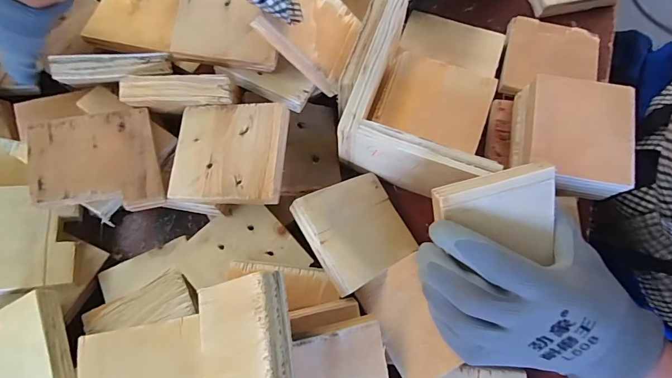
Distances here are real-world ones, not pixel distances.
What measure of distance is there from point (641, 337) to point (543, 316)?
0.067m

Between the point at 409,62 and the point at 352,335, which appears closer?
the point at 352,335

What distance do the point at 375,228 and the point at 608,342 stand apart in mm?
178

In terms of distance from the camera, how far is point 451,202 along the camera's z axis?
0.258 metres

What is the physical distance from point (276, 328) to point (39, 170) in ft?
0.733

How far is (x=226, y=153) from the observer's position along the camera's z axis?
0.304 meters

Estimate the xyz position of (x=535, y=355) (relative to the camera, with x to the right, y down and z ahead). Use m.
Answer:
(0.141, 0.118, 0.267)

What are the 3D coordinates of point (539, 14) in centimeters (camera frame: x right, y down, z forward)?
(22.1, -18.9, 40.9)

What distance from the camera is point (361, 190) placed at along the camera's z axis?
340 millimetres

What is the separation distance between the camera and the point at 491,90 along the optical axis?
324mm

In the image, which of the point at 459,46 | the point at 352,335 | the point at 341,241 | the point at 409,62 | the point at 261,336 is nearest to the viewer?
the point at 261,336

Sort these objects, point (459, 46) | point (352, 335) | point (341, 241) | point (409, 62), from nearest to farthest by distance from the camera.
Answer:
point (352, 335) < point (341, 241) < point (409, 62) < point (459, 46)

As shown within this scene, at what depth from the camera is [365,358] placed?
0.274 meters

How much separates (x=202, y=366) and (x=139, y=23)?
316mm

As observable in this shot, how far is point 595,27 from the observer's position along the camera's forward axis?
416 millimetres

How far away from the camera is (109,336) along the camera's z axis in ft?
0.914

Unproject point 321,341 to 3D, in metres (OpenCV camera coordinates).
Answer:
(-0.010, 0.108, 0.268)

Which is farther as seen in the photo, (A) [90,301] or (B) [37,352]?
(A) [90,301]

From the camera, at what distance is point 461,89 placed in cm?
32.3

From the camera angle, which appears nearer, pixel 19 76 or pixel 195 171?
pixel 195 171

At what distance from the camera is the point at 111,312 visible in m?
0.319

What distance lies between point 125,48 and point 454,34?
0.327 m

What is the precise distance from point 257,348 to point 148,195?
0.158 metres
